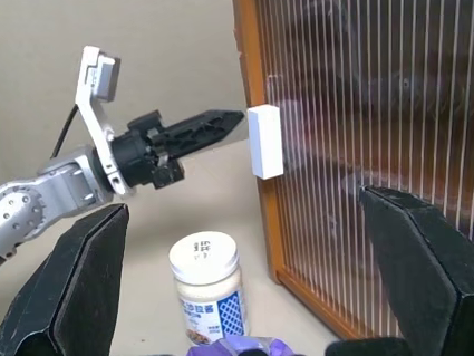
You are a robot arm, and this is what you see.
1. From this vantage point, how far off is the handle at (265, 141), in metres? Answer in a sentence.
The camera is 0.364 m from the handle at (265, 141).
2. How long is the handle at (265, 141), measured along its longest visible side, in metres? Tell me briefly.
Around 0.063 m, longest side.
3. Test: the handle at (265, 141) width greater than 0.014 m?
Yes
